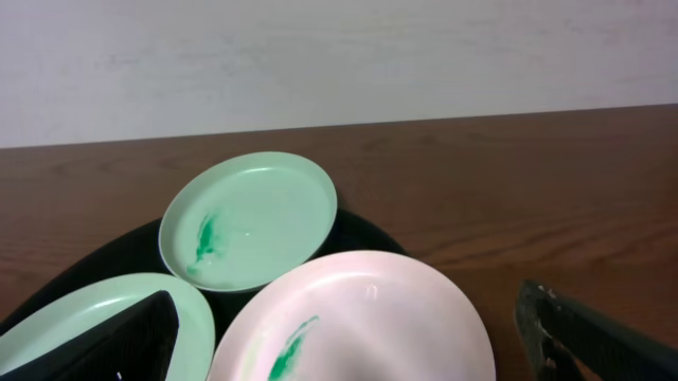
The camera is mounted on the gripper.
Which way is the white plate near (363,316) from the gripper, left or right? Right
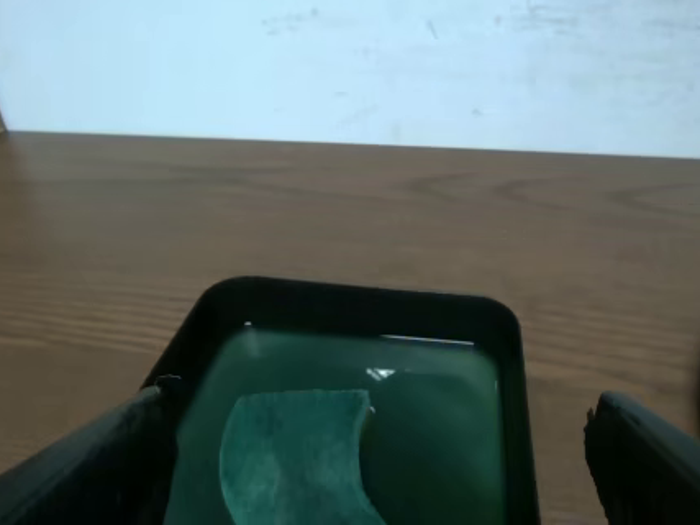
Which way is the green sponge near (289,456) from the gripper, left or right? Left
